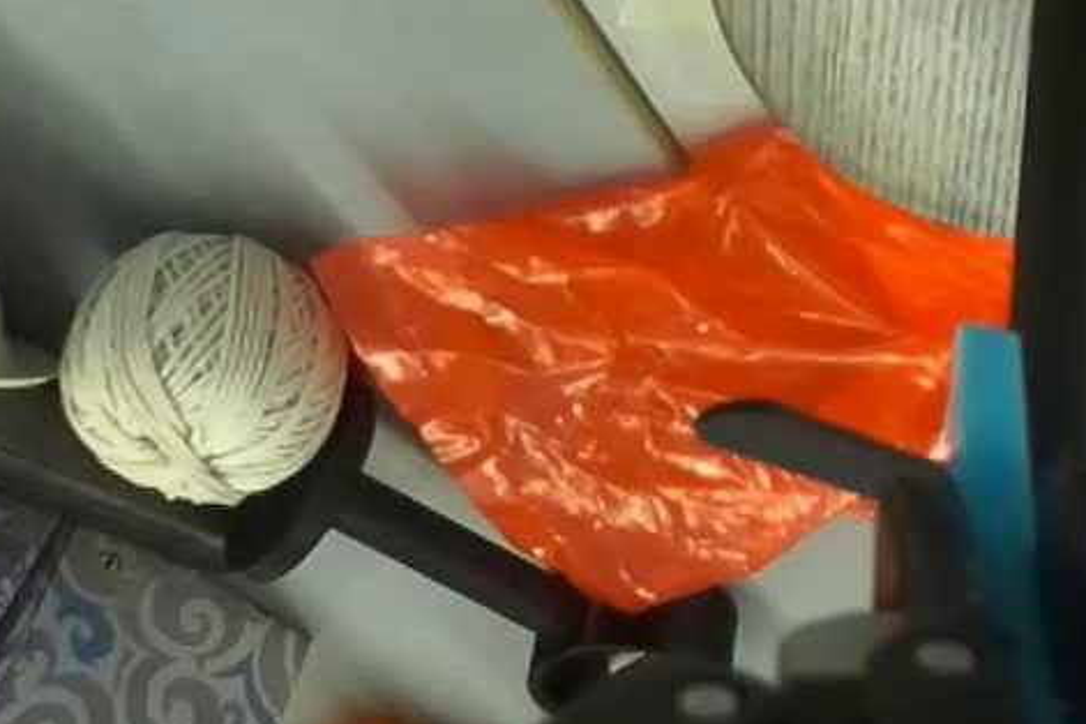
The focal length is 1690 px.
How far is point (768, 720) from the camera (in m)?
0.120
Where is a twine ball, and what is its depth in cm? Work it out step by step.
Position in the image: (204, 363)
Edge pixels: (79, 314), (332, 418)
Size in pixels = sqrt((332 - 79)^2 + (418 - 314)^2) = 274 px
Physical size: about 7.6 cm
Depth = focal length * physical size / size in pixels = 1690 * 7.6 / 274 = 46.9 cm
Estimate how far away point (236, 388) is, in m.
0.469
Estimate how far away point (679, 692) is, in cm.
12.0
